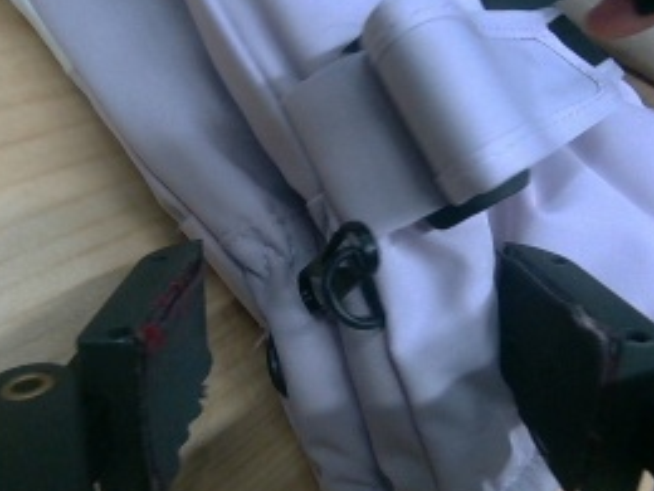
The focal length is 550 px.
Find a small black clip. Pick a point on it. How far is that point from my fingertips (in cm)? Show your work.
Where the fingertips would meet: pixel (349, 298), depth: about 11.2 cm
Small black clip: pixel (340, 270), depth: about 8.5 cm
Ahead = object depth - fingertip depth = 8.5 - 11.2 = -2.7 cm
Right of the fingertips: about -0.4 cm
Down from the fingertips: about -0.6 cm
Total distance = sqrt(ahead^2 + right^2 + down^2) = sqrt((-2.7)^2 + (-0.4)^2 + (-0.6)^2) = 2.8 cm
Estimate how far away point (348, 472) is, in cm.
9.2
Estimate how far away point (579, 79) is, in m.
0.099
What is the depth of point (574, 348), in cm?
7.3
